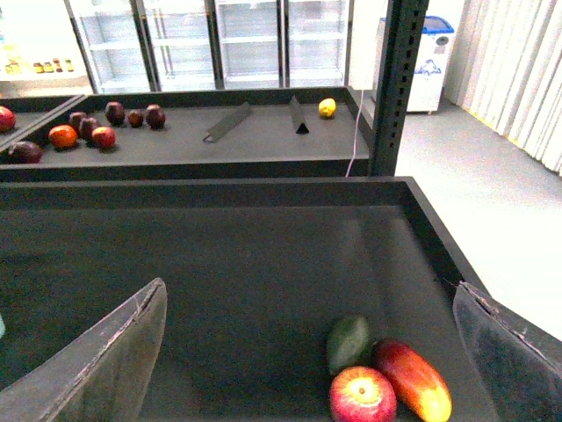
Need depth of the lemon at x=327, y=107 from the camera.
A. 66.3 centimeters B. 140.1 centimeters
B
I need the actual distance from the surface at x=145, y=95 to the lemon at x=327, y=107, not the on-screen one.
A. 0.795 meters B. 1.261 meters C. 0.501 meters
A
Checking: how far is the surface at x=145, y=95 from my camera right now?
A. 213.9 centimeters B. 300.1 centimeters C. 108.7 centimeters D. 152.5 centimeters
D
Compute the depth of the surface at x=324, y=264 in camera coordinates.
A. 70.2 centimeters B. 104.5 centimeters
A
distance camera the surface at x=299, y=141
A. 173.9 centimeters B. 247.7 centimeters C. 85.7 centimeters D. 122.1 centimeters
D
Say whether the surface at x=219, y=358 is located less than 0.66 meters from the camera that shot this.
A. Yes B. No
A
